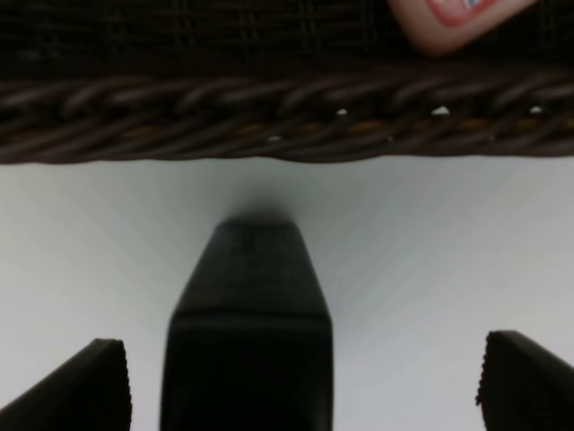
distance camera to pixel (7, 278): 18.8 centimeters
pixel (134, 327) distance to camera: 19.4 centimeters
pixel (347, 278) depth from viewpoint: 19.9 centimeters
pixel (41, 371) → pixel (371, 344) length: 11.8 centimeters
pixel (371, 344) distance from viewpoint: 20.3 centimeters
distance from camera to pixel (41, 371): 19.3 centimeters
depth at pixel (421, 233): 19.9 centimeters
